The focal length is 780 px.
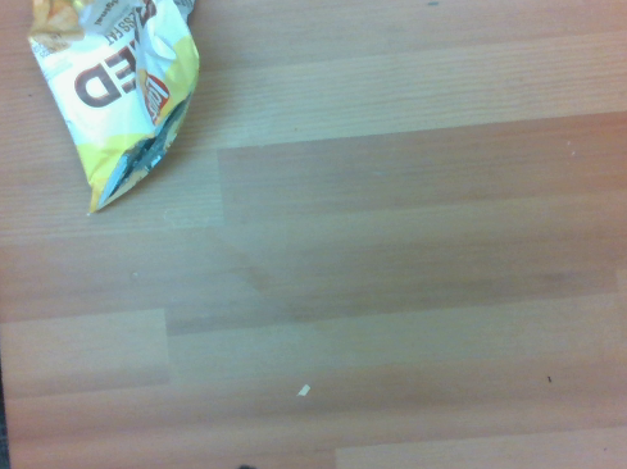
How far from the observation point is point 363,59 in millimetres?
417

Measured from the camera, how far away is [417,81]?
418 mm

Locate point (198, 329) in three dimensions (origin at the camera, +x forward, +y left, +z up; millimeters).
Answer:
(419, 62, -51)

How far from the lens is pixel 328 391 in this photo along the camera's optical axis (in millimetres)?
421

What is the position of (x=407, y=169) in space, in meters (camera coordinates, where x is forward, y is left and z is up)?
(0.419, -0.050, 0.035)

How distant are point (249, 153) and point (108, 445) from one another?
0.174 m

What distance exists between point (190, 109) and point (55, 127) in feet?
0.242

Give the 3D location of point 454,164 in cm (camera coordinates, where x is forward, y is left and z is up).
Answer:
(41.9, -7.6, 3.8)

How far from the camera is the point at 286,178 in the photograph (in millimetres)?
418

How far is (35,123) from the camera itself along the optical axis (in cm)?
41.9

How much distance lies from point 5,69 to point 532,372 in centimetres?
32.8

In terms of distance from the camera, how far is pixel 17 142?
1.375 feet

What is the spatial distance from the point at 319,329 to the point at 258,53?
0.503 ft

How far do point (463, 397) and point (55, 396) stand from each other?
0.715 feet

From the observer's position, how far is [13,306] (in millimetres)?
418

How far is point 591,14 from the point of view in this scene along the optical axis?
418 mm

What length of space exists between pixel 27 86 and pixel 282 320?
188 millimetres

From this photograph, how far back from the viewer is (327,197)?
16.48 inches
